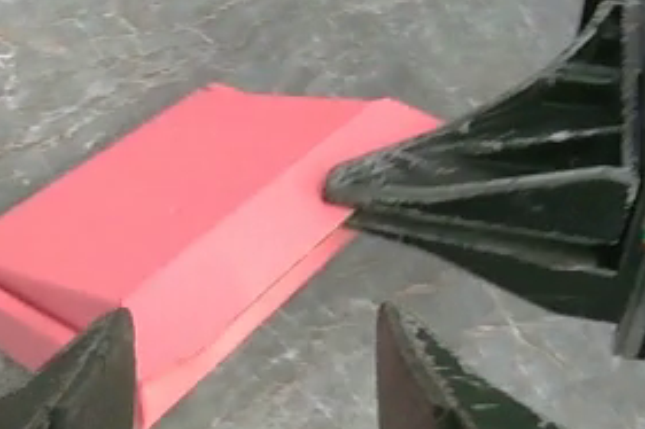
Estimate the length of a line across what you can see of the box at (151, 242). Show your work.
Real size ≈ 12.4 cm
Edges: (20, 364), (308, 97)
Apparent size = √((308 - 20)² + (364 - 97)²) = 393 px
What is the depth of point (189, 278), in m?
0.222
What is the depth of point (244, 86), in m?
0.373
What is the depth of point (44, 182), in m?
0.311
